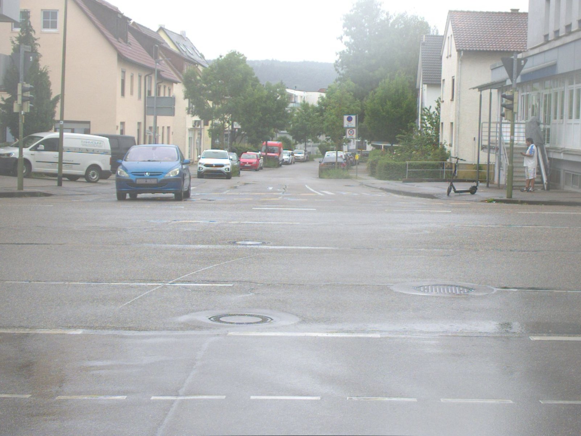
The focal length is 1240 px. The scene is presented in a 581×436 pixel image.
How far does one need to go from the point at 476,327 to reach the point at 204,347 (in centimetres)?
314

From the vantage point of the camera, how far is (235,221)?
24.6 m

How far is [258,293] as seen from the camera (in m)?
15.4

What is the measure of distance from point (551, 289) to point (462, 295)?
1.42m

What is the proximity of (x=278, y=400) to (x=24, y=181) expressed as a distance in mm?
31124

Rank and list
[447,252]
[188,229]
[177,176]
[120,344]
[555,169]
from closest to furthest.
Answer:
[120,344], [447,252], [188,229], [177,176], [555,169]

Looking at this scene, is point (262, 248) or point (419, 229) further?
point (419, 229)

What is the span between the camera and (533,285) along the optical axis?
16.2m

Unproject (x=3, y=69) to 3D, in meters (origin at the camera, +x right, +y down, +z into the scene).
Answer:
(-11.08, -5.69, 48.15)

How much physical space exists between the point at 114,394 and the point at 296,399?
1.39m

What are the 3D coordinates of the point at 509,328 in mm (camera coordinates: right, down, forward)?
(2333, 1165, 13247)

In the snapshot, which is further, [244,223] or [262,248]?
[244,223]

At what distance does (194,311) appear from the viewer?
13898 mm

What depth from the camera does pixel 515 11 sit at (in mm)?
77535

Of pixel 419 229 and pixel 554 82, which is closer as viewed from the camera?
pixel 419 229

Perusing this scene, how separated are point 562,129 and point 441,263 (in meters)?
28.7

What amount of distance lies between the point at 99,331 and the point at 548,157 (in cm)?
2883

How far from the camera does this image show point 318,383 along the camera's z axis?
9771 mm

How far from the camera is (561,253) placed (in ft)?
65.6

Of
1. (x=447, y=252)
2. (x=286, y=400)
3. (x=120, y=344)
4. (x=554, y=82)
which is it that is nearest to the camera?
(x=286, y=400)

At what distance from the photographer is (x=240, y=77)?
76.9 meters

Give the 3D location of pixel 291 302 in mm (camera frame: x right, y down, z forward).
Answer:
(14, 985, 14528)

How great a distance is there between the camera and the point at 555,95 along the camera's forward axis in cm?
4766
